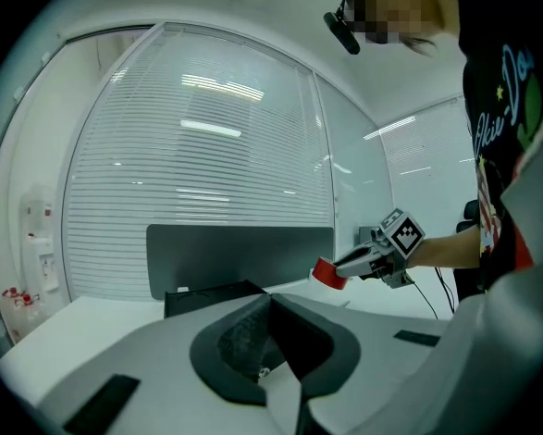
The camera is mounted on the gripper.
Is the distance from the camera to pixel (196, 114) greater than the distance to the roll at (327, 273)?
Yes
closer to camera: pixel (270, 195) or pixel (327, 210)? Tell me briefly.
It looks like pixel (270, 195) is nearer.
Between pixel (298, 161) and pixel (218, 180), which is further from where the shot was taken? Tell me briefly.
Pixel (298, 161) is further.
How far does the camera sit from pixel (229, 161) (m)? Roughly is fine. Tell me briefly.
That's 0.51 m.
